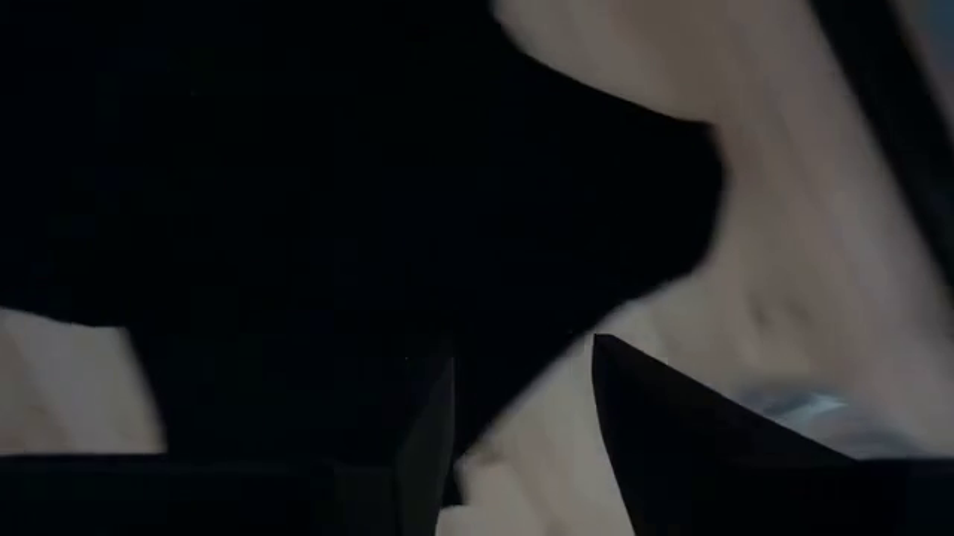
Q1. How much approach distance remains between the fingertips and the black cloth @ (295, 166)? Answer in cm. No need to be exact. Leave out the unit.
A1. 20

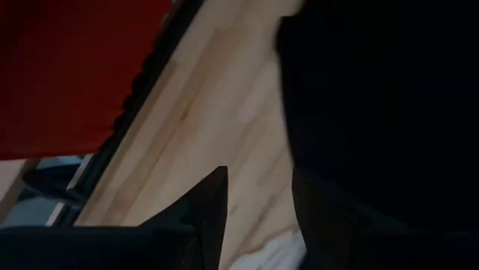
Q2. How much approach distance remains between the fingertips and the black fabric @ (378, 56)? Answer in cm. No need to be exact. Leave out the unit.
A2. 27

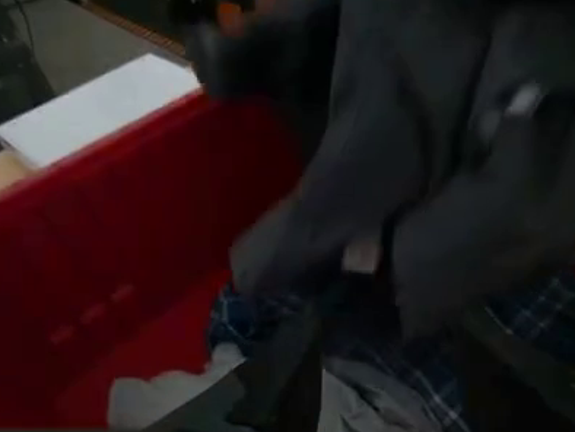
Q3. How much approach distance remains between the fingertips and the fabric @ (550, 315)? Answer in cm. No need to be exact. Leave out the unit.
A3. 28

